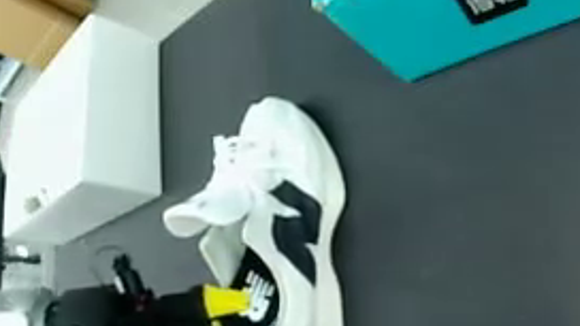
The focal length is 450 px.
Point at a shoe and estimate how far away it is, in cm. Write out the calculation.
Position in the image: (267, 207)
Edges: (207, 264), (342, 210)
Size in pixels = sqrt((342 - 207)**2 + (264 - 210)**2) = 145 px
True size ~ 14.5 cm
Depth = focal length * true size / size in pixels = 450 * 14.5 / 145 = 45.0 cm
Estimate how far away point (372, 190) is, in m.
0.43
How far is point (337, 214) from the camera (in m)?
0.45
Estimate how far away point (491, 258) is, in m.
0.34
